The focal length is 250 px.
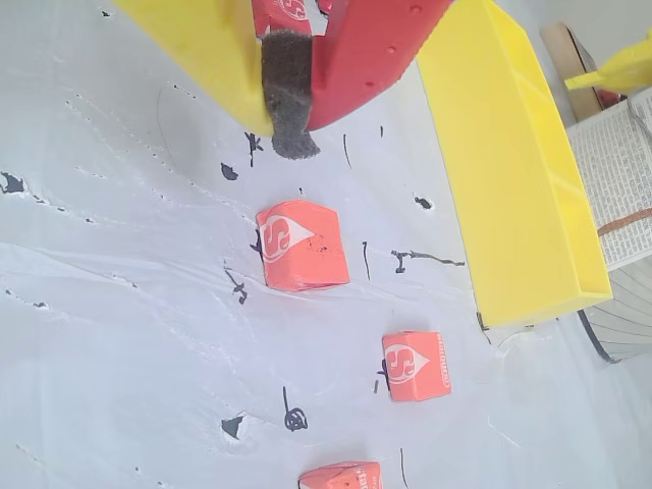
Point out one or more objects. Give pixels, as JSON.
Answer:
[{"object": "printed paper", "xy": [621, 172]}, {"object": "candy", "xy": [299, 246]}, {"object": "box", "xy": [509, 172]}]

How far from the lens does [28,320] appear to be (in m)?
0.116
